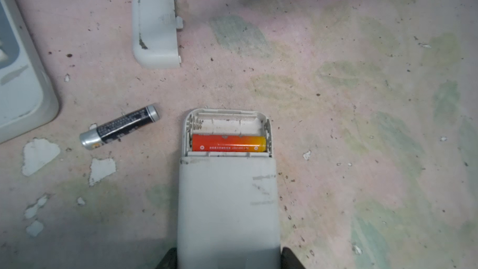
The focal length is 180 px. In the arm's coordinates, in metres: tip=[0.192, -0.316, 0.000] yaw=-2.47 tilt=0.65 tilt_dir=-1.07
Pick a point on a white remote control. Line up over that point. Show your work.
White remote control: at (227, 213)
Going straight down, the gripper lands at: (226, 256)
Gap right in the image ≈ -0.001 m
Gap up in the image ≈ 0.021 m
Image right, in the arm's axes = (cos(yaw), sin(yaw)) = (cos(-2.47), sin(-2.47)) = (-0.783, -0.622)
Image up, in the arm's axes = (-sin(yaw), cos(yaw)) = (0.622, -0.783)
Move = gap right × image right + gap up × image up = -0.001 × (-0.783, -0.622) + 0.021 × (0.622, -0.783) = (0.014, -0.016) m
Target = tip + move = (0.192, -0.316) + (0.014, -0.016) = (0.206, -0.332) m
Distance to move = √(0.014² + (-0.016)²) = 0.021 m
Lined up before moving (within 0.02 m)? 0.021 ≥ 0.02, so no
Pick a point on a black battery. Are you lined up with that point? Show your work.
Black battery: at (118, 126)
Going straight down, the gripper lands at: (226, 256)
Gap right in the image ≈ -0.063 m
Gap up in the image ≈ 0.067 m
Image right, in the arm's axes = (cos(yaw), sin(yaw)) = (cos(-2.47), sin(-2.47)) = (-0.783, -0.622)
Image up, in the arm's axes = (-sin(yaw), cos(yaw)) = (0.622, -0.783)
Move = gap right × image right + gap up × image up = -0.063 × (-0.783, -0.622) + 0.067 × (0.622, -0.783) = (0.091, -0.013) m
Target = tip + move = (0.192, -0.316) + (0.091, -0.013) = (0.283, -0.329) m
Distance to move = √(0.091² + (-0.013)²) = 0.092 m
Lined up (within 0.02 m)? 0.092 ≥ 0.02, so no
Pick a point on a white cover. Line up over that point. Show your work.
White cover: at (156, 28)
Going straight down, the gripper lands at: (226, 256)
Gap right in the image ≈ -0.043 m
Gap up in the image ≈ 0.124 m
Image right, in the arm's axes = (cos(yaw), sin(yaw)) = (cos(-2.47), sin(-2.47)) = (-0.783, -0.622)
Image up, in the arm's axes = (-sin(yaw), cos(yaw)) = (0.622, -0.783)
Move = gap right × image right + gap up × image up = -0.043 × (-0.783, -0.622) + 0.124 × (0.622, -0.783) = (0.111, -0.070) m
Target = tip + move = (0.192, -0.316) + (0.111, -0.070) = (0.303, -0.386) m
Distance to move = √(0.111² + (-0.070)²) = 0.131 m
Lined up before moving (within 0.02 m)? 0.131 ≥ 0.02, so no
